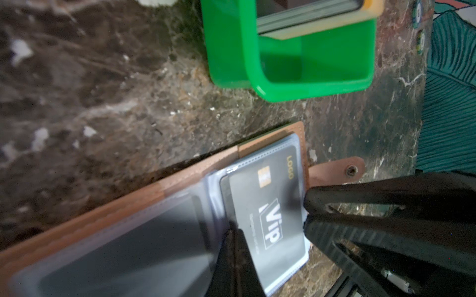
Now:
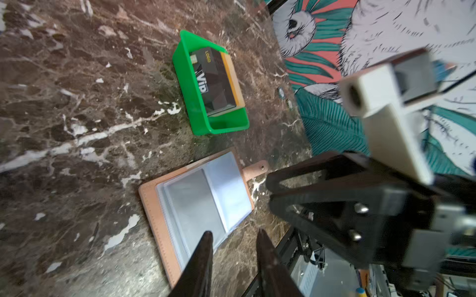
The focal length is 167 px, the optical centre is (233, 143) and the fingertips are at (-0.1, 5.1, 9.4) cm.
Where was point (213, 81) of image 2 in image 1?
out of view
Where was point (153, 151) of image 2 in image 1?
[58, 130]
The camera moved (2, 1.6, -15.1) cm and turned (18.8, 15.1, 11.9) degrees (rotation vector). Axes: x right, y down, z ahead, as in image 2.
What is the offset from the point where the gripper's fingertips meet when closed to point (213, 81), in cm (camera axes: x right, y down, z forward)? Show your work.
In image 1: out of view, so can't triangulate
Depth by eye: about 23.3 cm
Right of the camera: about -2.8 cm
Down from the camera: about -8.0 cm
Offset = (right, down, depth) - fingertips = (-2.8, -8.0, 23.3) - (-0.1, 5.1, 9.4) = (-2.7, -13.1, 13.9) cm
Would the fingertips close on that exact spot? no
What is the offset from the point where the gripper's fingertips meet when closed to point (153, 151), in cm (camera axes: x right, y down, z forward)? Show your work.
In image 1: (58, 130)
Lens distortion: small
With the camera's turn undone = (58, 130) rotated by (-18.8, -15.1, -11.9) degrees = (-91, 258)
Disparity in x = -91 - 153 = -244 px
Pixels from centre = -91 - 233 = -324 px
Depth = (focal length * move right - pixels from centre * move ahead) / disparity = (167 * 2 - (-324) * (-15.1)) / (-244) = (334 - 4892.4) / (-244) = -4558.4 / (-244) = 18.7 cm
Right of the camera = (x - centre x) * depth / focal length = (153 - 233) * 18.7 / 167 = -9.0 cm
Down from the camera = (y - centre y) * depth / focal length = (151 - 143) * 18.7 / 167 = 0.9 cm
Offset = (right, down, depth) - fingertips = (-9.0, 0.9, 18.7) - (-0.1, 5.1, 9.4) = (-8.9, -4.2, 9.3) cm
Would the fingertips close on that exact spot? no
